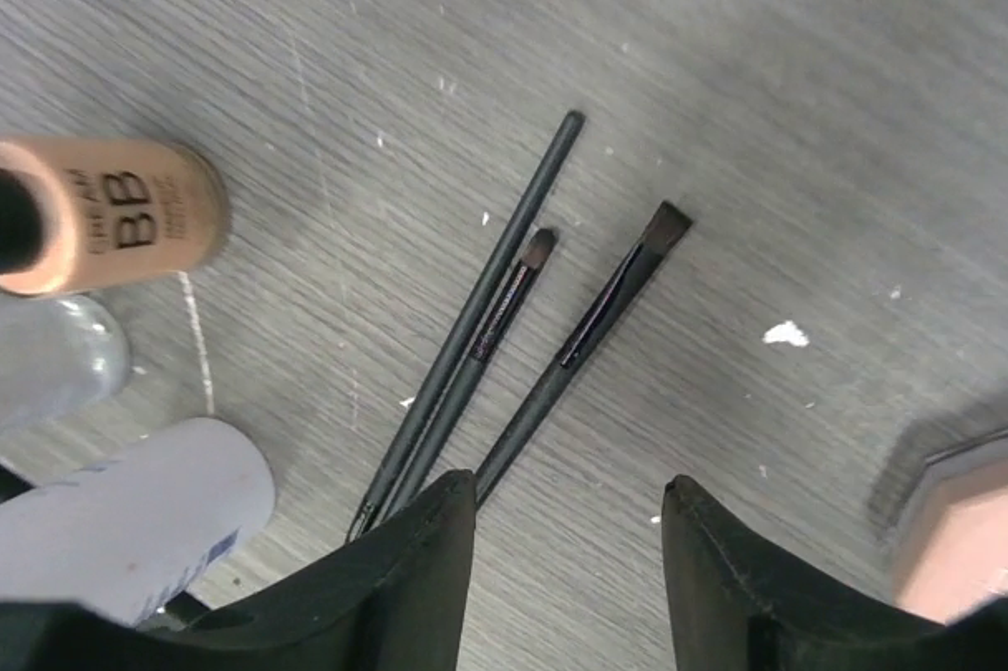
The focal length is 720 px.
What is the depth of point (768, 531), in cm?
19.9
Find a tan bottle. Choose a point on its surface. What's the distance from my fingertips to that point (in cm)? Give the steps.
Where the fingertips would meet: pixel (563, 490), depth ≈ 14.9 cm
Tan bottle: pixel (52, 216), depth ≈ 15.6 cm
Forward = object depth - fingertip depth = 15.6 - 14.9 = 0.7 cm
Right of the fingertips ≈ -11.3 cm
Down from the fingertips ≈ -5.9 cm
Total distance = √(forward² + right² + down²) = √(0.7² + (-11.3)² + (-5.9)²) = 12.8 cm
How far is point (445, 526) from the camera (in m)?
0.118
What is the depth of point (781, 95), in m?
0.165
